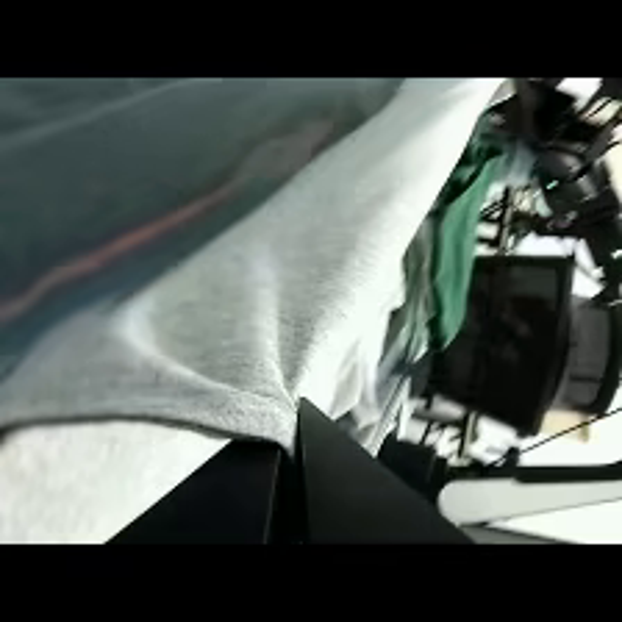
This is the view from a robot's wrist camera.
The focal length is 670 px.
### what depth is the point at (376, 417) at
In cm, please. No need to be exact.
Looks like 89 centimetres.

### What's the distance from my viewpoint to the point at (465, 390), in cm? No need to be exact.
It's roughly 181 centimetres from the lens.

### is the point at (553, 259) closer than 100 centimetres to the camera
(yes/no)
No

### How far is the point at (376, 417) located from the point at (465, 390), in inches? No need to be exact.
That's roughly 39 inches.

